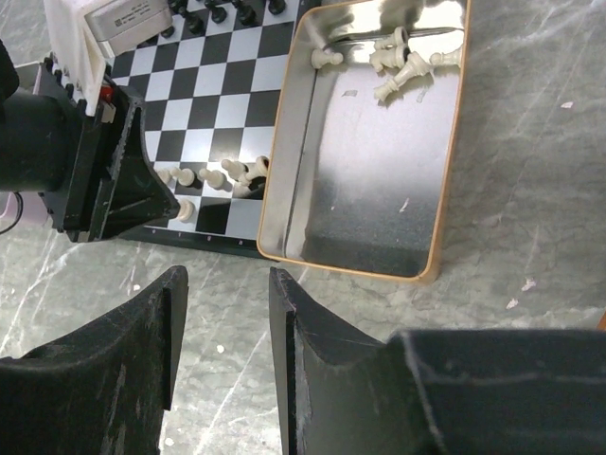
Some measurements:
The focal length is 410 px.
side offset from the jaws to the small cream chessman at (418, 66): Right: 0.13 metres
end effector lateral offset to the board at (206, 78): Left: 0.03 metres
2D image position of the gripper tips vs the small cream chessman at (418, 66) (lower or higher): Lower
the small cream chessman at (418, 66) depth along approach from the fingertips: 0.19 metres
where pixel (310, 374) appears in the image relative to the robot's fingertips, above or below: Below
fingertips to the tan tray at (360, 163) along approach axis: 0.16 metres
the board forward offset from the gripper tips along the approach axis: 0.28 metres
